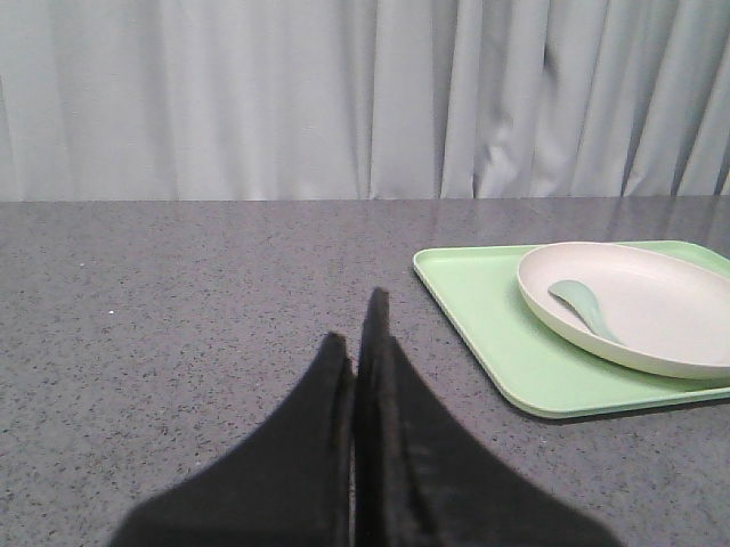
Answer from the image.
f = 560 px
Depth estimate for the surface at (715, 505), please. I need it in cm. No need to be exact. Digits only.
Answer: 34
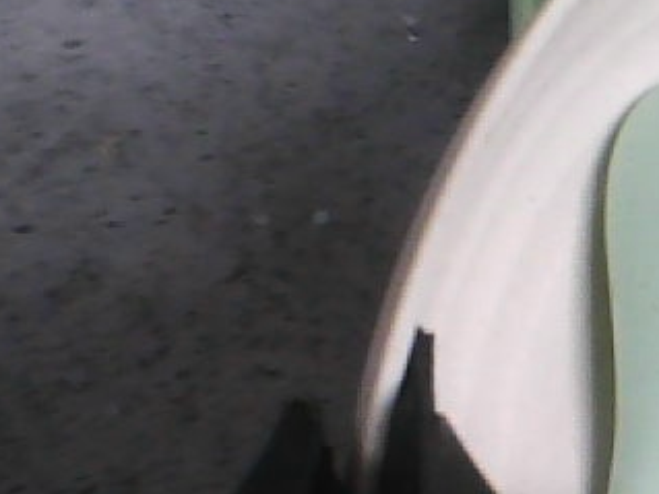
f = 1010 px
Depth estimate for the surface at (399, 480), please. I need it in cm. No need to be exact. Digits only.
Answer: 11
